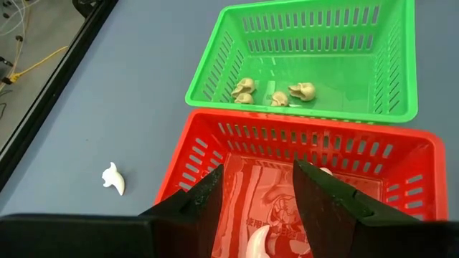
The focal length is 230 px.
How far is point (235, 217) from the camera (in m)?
0.184
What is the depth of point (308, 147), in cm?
16.2
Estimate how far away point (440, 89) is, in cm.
18.0
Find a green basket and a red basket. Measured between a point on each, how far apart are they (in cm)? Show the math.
Green basket: at (335, 44), depth ≈ 21.5 cm
Red basket: at (384, 158), depth ≈ 14.3 cm
Gap in the image plane ≈ 9.8 cm
Depth gap = 21.5 - 14.3 = 7.2 cm
Straight-line distance = √(gap in the image plane² + depth gap²) = √(9.8² + 7.2²) = 12.2 cm
